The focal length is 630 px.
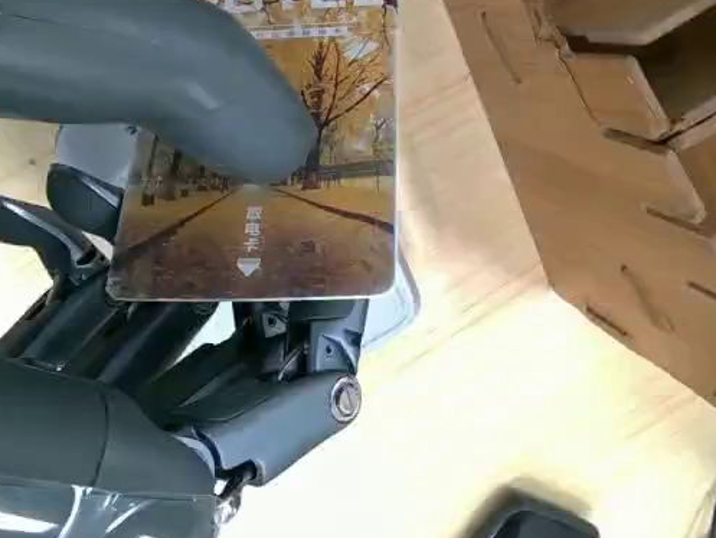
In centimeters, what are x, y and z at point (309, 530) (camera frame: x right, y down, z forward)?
(-2.4, 12.6, 30.1)

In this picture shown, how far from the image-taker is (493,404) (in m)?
0.32

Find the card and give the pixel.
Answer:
(313,231)

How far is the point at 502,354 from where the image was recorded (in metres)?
0.30

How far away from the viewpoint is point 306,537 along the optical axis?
0.989ft

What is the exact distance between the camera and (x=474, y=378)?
30.4 centimetres

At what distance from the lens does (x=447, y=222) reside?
0.869ft

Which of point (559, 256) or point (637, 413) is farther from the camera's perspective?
point (637, 413)

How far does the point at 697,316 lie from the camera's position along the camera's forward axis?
0.20 meters

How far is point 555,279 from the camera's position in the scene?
0.943 feet

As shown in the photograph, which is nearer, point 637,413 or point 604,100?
point 604,100

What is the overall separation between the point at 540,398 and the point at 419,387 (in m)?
0.07

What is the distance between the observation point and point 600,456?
0.36m

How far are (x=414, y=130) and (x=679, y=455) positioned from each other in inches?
11.07

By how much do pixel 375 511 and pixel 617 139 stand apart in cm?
21.4

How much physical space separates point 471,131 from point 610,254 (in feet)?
0.23

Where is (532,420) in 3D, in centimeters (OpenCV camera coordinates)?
(8.9, 7.8, 33.1)
